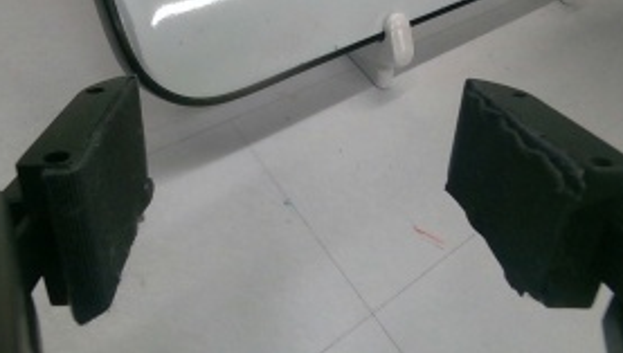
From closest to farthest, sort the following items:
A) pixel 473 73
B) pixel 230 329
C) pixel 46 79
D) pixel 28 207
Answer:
pixel 28 207 < pixel 230 329 < pixel 46 79 < pixel 473 73

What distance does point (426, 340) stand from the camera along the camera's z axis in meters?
0.172

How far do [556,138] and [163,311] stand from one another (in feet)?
0.391

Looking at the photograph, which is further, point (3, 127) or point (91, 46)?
point (91, 46)

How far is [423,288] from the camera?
182 mm

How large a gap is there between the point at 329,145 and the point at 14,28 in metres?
0.138

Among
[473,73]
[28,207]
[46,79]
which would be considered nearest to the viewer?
[28,207]

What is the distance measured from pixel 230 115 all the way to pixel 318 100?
0.135 feet

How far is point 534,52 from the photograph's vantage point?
27.9 centimetres

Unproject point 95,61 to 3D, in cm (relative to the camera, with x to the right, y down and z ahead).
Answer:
(-8.8, -4.7, 19.1)

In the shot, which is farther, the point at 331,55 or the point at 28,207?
the point at 331,55

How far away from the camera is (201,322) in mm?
152

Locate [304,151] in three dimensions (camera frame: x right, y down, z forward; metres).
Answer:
(-0.003, -0.010, 0.198)

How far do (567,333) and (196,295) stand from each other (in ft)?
0.452

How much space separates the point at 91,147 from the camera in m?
0.078

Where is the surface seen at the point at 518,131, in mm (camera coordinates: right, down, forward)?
(37, -8, 91)

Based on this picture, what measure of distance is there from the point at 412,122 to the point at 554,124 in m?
0.133

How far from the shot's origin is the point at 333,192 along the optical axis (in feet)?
0.632

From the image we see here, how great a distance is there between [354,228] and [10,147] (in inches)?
5.00

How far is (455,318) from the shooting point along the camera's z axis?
0.590 feet

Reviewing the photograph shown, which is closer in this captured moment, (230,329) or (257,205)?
(230,329)

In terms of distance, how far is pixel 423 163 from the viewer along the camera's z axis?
21.4 cm

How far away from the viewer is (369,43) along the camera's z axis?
0.218 metres
